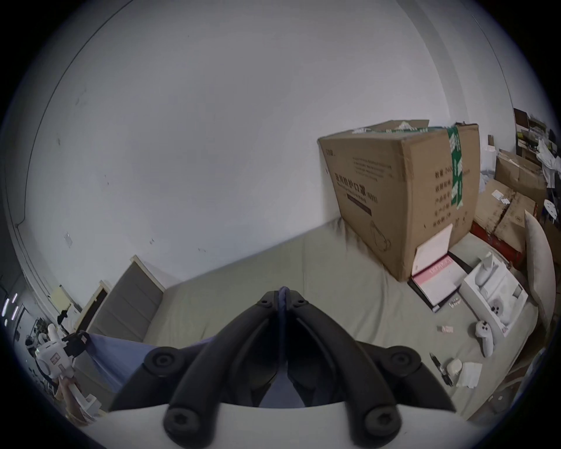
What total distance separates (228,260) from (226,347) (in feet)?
3.601

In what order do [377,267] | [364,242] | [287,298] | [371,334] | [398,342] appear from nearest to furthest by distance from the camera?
1. [287,298]
2. [398,342]
3. [371,334]
4. [377,267]
5. [364,242]

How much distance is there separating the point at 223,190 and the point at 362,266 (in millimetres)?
795

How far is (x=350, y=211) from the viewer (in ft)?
2.676

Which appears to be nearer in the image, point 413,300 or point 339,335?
point 339,335

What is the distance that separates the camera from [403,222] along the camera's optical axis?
1.286ft

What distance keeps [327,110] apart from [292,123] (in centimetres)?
20.7

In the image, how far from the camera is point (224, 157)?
79.6cm

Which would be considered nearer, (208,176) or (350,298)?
(350,298)

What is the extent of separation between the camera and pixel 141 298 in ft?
2.783

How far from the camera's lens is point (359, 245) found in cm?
74.8

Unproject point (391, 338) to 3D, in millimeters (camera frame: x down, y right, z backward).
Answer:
(346, 336, -350)

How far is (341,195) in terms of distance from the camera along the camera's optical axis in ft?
2.815

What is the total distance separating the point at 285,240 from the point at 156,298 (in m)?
1.117

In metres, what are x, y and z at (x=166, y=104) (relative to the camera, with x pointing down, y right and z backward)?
(-0.649, -0.613, -0.599)

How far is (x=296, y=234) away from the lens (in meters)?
1.052

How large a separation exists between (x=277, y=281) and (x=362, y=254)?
16.59 inches

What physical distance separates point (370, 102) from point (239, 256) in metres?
1.281

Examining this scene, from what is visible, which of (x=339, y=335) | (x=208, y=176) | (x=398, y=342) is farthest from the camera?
(x=208, y=176)

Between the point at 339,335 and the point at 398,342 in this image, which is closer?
the point at 339,335

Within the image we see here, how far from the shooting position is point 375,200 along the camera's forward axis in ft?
1.700

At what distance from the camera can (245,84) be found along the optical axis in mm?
624

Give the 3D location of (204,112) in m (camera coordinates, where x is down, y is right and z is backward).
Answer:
(-0.575, -0.391, -0.669)
